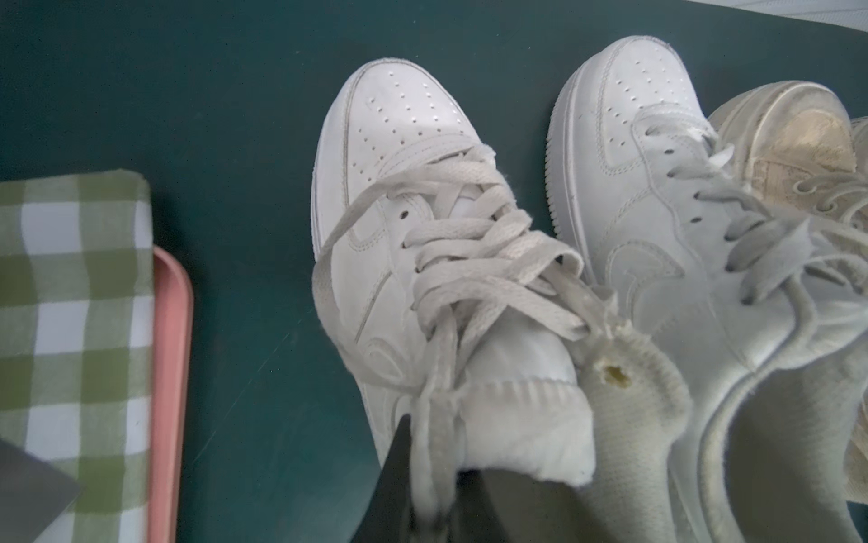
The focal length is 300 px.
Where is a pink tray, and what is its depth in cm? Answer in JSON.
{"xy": [173, 289], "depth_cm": 16.3}
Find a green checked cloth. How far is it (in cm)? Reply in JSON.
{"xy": [77, 242], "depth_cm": 15.1}
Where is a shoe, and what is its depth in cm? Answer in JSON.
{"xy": [724, 279], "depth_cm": 10.8}
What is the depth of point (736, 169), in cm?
18.3
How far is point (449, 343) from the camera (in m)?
0.09
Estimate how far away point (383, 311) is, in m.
0.12
